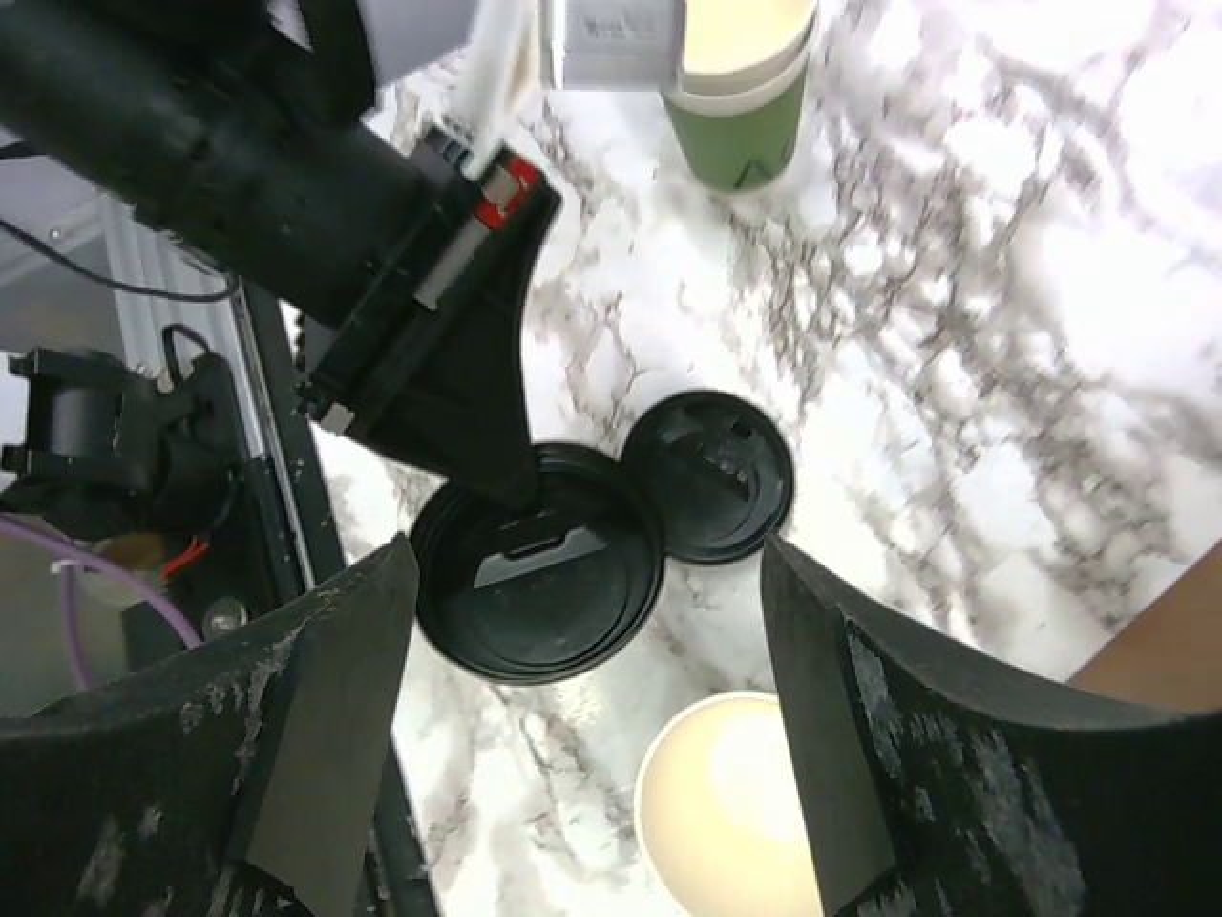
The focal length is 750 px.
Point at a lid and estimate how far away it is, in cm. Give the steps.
Position in the image: (707, 457)
Edge pixels: (674, 397), (754, 551)
Size in the image = √((754 - 674)² + (551 - 397)²) = 174 px
Physical size ≈ 9.1 cm
Distance = focal length · physical size / size in the image = 750 · 9.1 / 174 = 39.2 cm
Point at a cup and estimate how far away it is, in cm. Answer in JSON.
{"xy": [715, 803], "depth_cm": 38.1}
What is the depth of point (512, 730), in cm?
41.5
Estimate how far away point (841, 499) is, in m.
0.406
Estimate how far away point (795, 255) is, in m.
0.448
